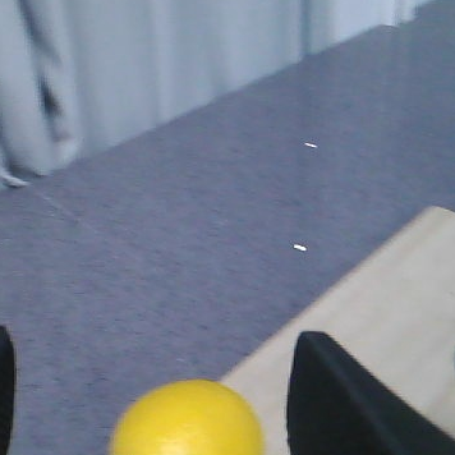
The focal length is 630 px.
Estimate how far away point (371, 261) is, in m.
0.486
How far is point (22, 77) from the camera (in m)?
0.582
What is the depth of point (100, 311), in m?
0.483
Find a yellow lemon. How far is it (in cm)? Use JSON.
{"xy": [188, 441], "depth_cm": 29.3}
